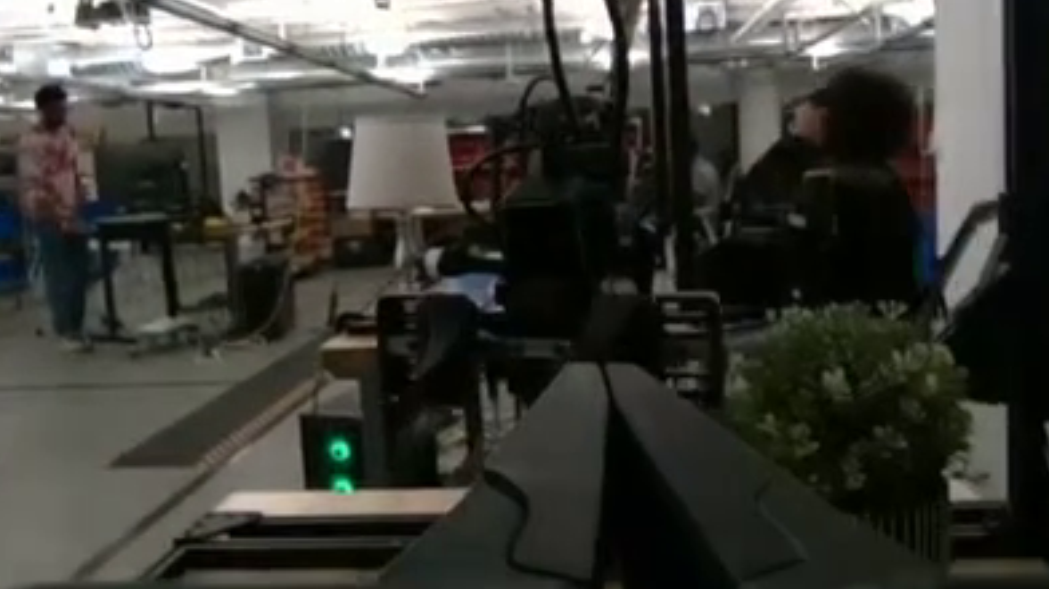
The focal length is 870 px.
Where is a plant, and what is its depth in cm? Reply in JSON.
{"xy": [844, 405], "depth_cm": 53.4}
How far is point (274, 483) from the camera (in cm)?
323.0
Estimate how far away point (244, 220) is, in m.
5.509
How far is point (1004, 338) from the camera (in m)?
0.695
